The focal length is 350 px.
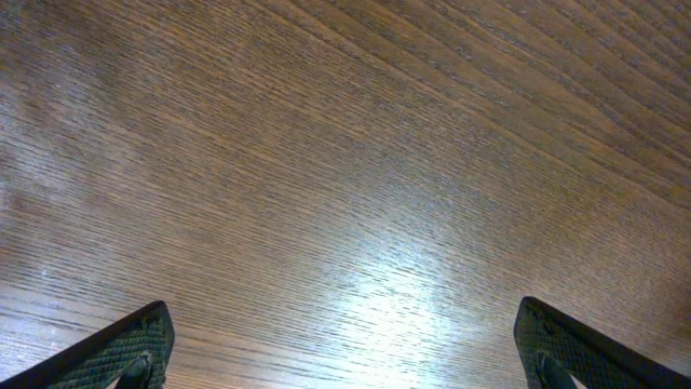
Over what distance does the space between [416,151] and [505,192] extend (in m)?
0.043

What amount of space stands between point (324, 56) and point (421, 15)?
3.3 centimetres

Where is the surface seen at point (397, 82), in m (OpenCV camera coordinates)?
(0.018, -0.038, 0.119)

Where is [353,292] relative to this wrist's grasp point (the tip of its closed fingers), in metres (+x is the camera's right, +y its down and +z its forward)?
(0.004, 0.011, 0.066)

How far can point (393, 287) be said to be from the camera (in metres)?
0.162

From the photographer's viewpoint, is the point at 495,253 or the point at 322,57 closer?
the point at 322,57

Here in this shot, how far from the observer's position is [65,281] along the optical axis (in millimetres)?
148

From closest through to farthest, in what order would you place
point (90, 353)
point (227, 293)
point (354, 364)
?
point (90, 353)
point (227, 293)
point (354, 364)

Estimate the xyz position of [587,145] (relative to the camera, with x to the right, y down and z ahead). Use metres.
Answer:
(0.094, -0.019, 0.135)

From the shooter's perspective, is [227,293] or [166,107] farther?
[227,293]

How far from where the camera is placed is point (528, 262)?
0.161 metres

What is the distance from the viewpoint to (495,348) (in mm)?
188

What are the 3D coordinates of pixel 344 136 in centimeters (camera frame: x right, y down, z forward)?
(-0.1, -2.1, 12.7)

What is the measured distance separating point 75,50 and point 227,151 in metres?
0.054

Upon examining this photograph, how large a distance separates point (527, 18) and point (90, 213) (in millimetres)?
172

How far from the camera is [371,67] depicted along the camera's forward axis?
0.117 meters

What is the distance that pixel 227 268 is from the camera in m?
0.151

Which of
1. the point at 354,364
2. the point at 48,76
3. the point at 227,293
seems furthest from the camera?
the point at 354,364

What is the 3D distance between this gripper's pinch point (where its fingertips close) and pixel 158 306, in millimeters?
48

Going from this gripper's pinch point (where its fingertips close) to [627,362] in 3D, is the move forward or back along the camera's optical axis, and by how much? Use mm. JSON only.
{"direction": "back", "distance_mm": 31}

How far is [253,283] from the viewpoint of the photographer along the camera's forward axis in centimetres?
15.5

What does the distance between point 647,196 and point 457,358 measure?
0.119 m

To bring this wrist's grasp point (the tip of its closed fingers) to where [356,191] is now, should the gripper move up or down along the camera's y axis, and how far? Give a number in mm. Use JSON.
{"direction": "up", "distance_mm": 35}

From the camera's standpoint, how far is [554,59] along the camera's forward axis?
4.70 inches

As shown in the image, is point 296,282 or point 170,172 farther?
point 296,282

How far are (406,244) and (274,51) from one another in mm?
92

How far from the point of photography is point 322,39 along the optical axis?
11.2cm
